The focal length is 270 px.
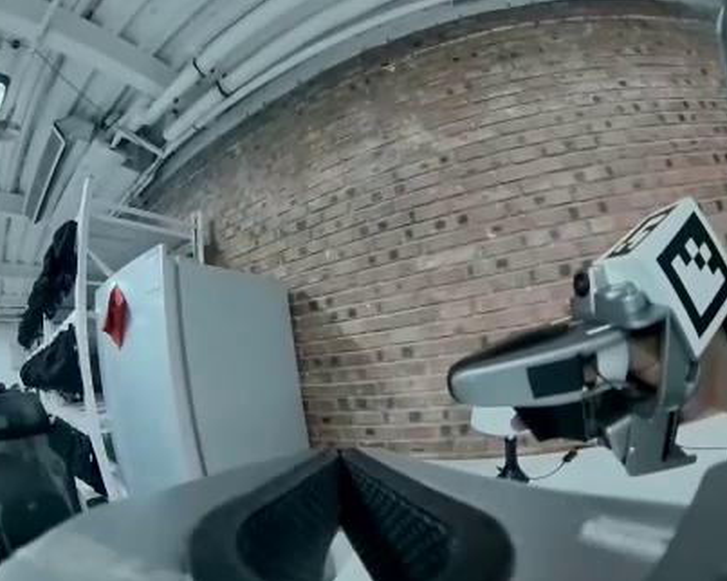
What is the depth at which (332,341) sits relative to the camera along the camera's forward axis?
102.1 centimetres

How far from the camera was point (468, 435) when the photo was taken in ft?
2.708

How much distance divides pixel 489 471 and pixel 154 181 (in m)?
2.596

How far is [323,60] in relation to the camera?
116.0 cm

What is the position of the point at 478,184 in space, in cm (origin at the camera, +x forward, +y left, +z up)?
(88.6, -39.7, 36.0)

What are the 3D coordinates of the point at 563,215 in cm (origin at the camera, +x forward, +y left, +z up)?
(78.6, -64.8, 24.5)

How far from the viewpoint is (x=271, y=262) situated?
1.165 m

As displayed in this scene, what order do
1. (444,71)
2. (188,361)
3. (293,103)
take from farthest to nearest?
(293,103) > (444,71) > (188,361)

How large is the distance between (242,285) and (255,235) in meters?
0.515

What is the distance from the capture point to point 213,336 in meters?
0.656

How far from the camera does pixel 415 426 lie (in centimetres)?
88.7

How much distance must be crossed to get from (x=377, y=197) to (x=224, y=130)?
1136 millimetres

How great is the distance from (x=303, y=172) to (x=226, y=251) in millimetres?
564

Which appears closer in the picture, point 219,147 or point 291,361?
point 291,361

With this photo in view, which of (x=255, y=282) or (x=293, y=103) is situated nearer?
(x=255, y=282)

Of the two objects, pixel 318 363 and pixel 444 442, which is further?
pixel 318 363

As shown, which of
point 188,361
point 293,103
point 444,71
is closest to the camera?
point 188,361

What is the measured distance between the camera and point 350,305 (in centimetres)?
101.0

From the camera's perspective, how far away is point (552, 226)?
797 millimetres

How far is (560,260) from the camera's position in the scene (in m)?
0.782

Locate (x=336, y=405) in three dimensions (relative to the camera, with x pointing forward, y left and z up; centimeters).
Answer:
(99.2, 9.8, -44.2)

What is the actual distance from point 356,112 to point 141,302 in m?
1.099

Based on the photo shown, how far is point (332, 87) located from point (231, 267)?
100.9 centimetres
